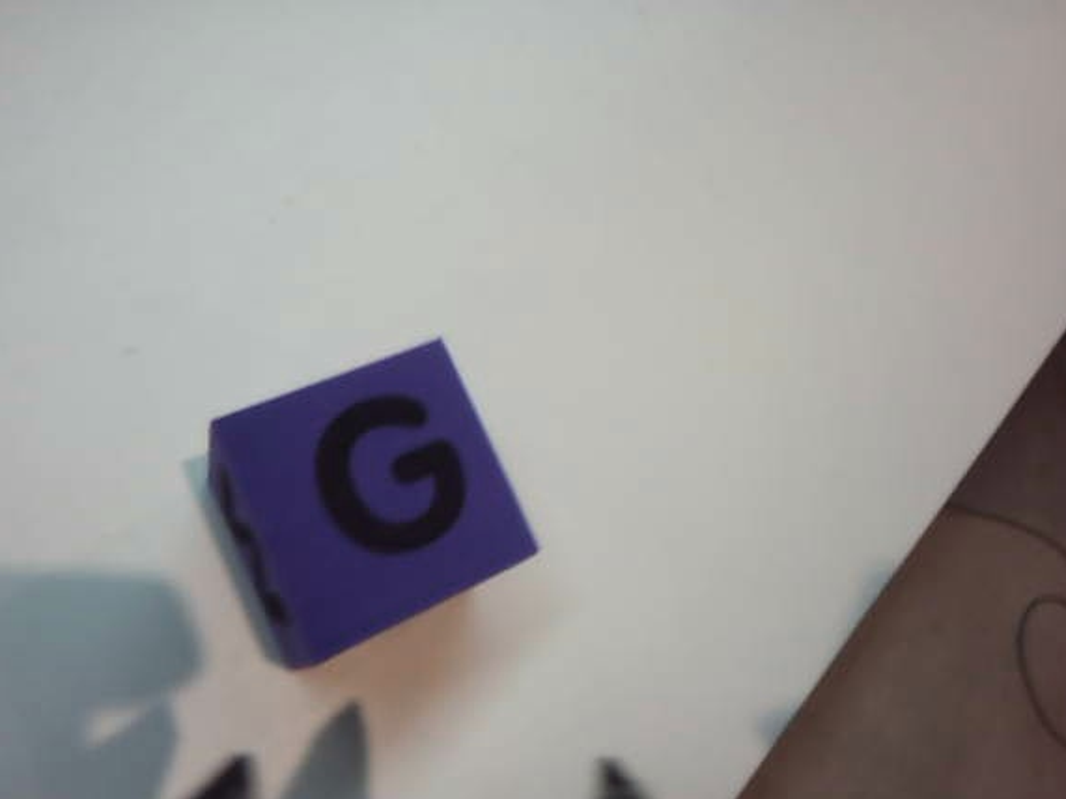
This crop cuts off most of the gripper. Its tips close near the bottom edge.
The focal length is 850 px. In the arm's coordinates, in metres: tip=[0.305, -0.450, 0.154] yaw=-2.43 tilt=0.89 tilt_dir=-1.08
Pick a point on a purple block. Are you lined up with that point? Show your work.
Purple block: pixel (363, 490)
Going straight down, the gripper lands at: (329, 774)
Error right in the image: about -0.005 m (measured in the arm's xy plane; from this camera angle, the point appears right of the landing spot)
Error up in the image: about 0.053 m
Image right, in the arm's axes = (cos(yaw), sin(yaw)) = (cos(-2.43), sin(-2.43)) = (-0.757, -0.653)
Image up, in the arm's axes = (-sin(yaw), cos(yaw)) = (0.653, -0.757)
Move = error right * image right + error up * image up = -0.005 * (-0.757, -0.653) + 0.053 * (0.653, -0.757) = (0.038, -0.037) m
New position = tip + move = (0.305, -0.450) + (0.038, -0.037) = (0.343, -0.487) m
Length of the move = sqrt(0.038^2 + (-0.037)^2) = 0.053 m
Lined up (within 0.02 m)? 0.053 >= 0.02, so no
